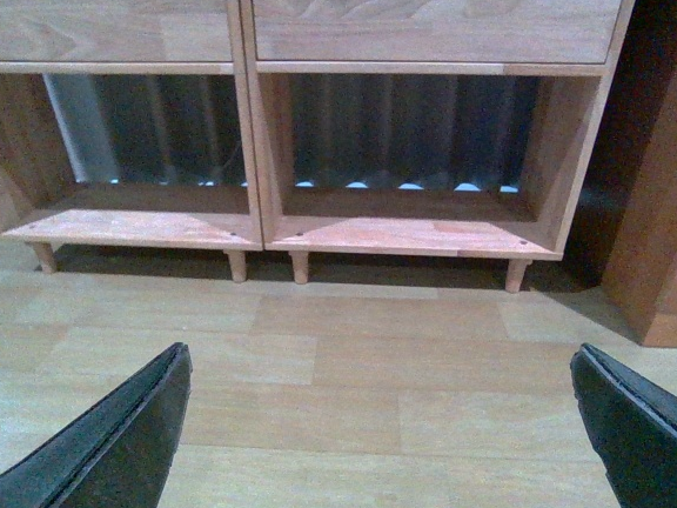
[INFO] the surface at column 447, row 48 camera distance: 73.5 cm
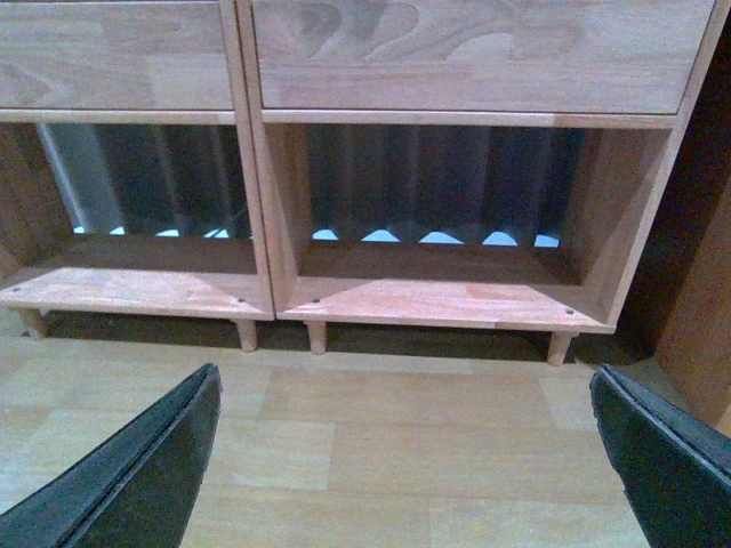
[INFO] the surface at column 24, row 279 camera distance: 88.4 cm
